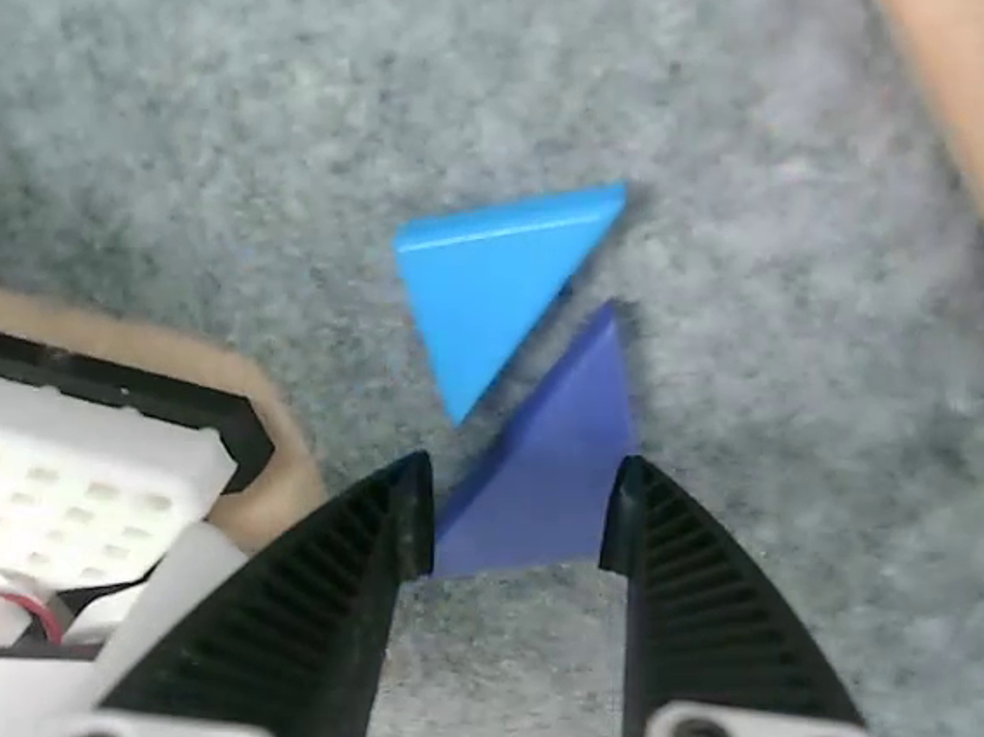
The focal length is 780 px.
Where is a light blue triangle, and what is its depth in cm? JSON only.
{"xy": [493, 281], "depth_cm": 11.9}
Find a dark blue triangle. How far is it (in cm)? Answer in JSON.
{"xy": [554, 445], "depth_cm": 13.8}
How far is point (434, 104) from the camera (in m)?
0.11
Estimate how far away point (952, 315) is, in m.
0.12
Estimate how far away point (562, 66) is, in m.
0.11
